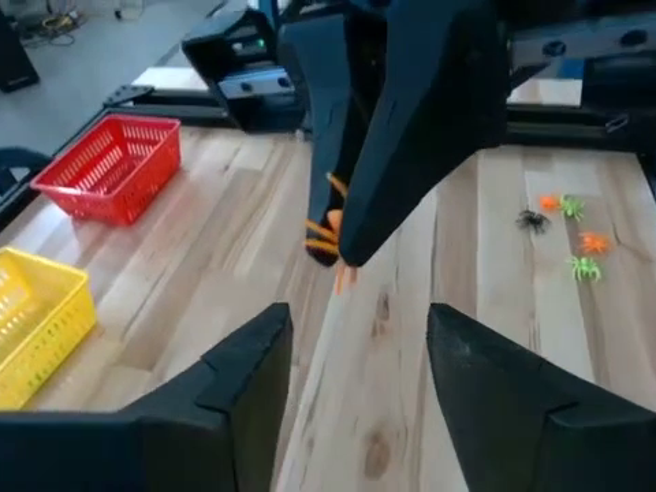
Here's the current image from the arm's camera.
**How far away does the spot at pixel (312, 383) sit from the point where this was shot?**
14.1in

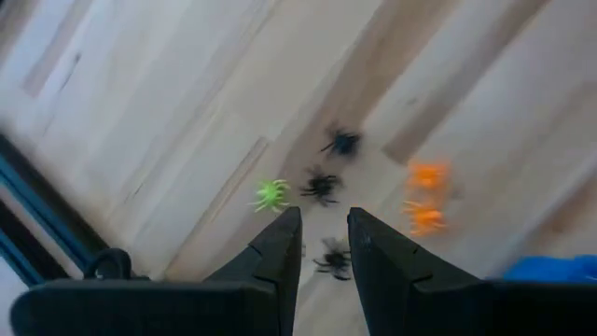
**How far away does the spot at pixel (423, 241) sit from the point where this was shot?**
8.4in

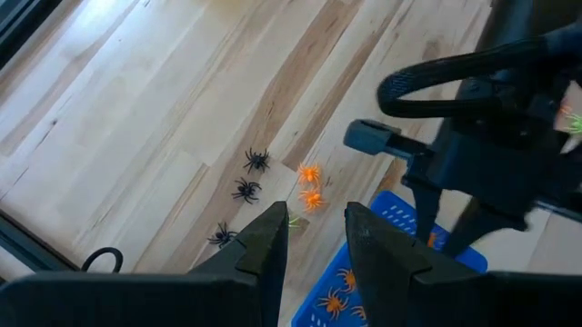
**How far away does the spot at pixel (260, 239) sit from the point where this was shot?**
2.9in

